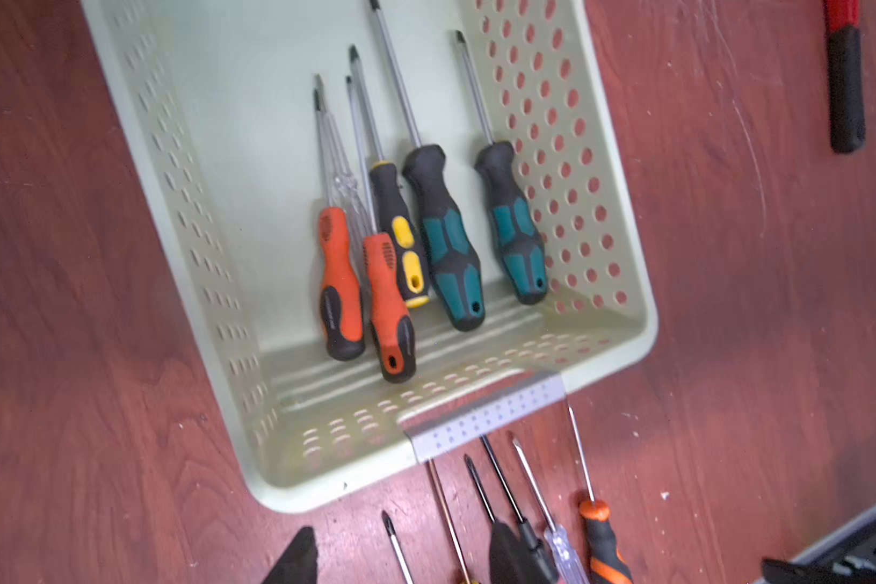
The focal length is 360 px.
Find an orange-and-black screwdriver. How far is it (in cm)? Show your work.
Pixel: (341, 287)
Edge pixels: (319, 78), (344, 360)
Size in the image = sqrt((344 - 319)^2 + (360 - 78)^2) = 283 px
Real size: about 16.8 cm
Distance from the camera = focal length * real size / size in the image = 360 * 16.8 / 283 = 21.4 cm
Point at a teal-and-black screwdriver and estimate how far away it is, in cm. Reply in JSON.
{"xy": [516, 236], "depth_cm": 23.2}
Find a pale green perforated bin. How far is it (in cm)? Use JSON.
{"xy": [212, 68], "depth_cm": 21.4}
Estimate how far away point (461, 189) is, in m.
0.25
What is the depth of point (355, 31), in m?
0.23
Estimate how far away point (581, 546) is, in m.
0.27
